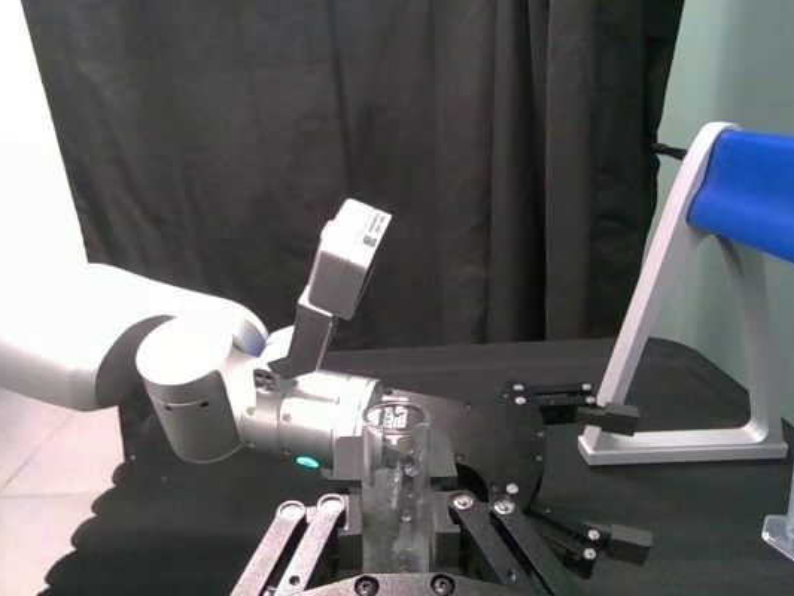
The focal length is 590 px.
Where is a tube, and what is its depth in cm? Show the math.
Position in the image: (395, 474)
Opposite edges: (362, 485), (431, 485)
Size in pixels = 431 - 362 = 69 px
Actual size ≈ 1.7 cm
Distance from the camera = focal length · actual size / size in pixels = 590 · 1.7 / 69 = 14.5 cm
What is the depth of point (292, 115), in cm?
115.1
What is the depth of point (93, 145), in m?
1.22
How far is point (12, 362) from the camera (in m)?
0.38
